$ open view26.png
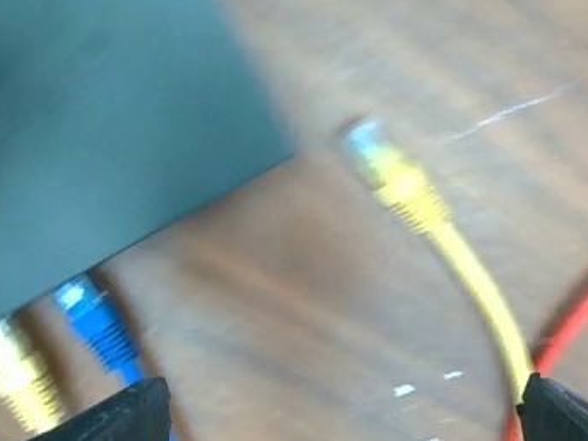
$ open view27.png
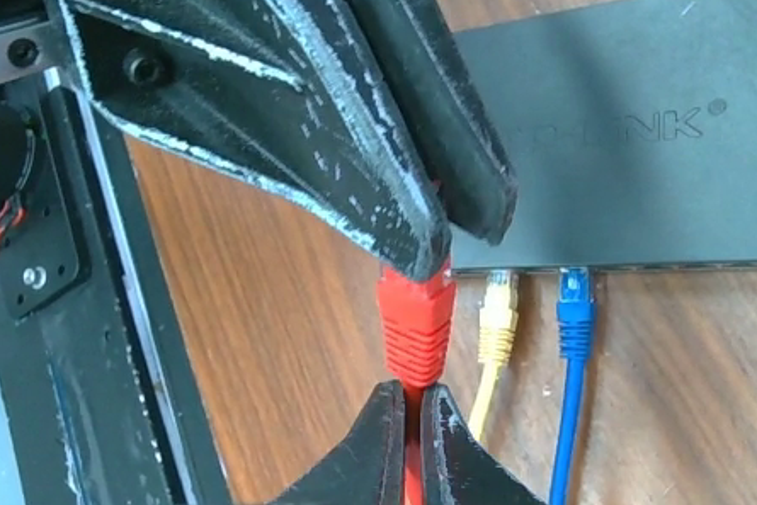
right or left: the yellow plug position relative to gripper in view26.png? left
